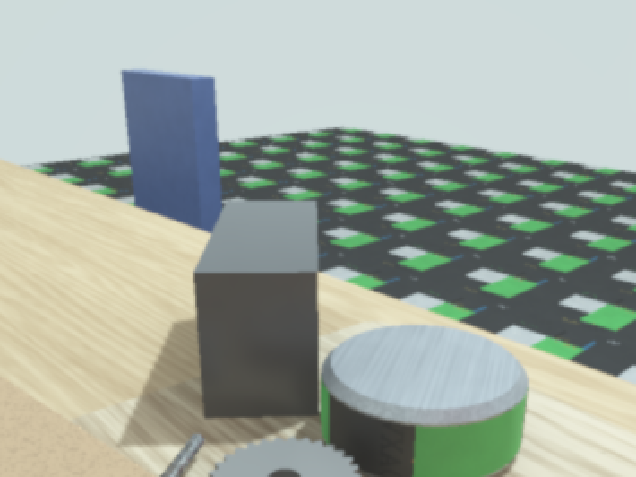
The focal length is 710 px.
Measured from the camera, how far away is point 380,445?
0.843 feet

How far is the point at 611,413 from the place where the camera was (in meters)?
0.314

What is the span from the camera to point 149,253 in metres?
0.546

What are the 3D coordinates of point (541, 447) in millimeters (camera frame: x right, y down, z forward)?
(94, 87, 287)

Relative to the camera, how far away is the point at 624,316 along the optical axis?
7.524ft

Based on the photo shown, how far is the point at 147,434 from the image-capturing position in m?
0.302

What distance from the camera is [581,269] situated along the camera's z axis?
2.749m

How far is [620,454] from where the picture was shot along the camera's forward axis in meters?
0.281

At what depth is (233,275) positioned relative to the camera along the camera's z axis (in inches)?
11.61

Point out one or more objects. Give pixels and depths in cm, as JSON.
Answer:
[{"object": "block", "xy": [260, 311], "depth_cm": 29.9}, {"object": "can", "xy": [423, 406], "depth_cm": 25.3}]

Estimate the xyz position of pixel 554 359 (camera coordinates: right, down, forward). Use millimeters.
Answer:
(126, 64, 368)

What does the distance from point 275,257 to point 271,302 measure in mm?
24
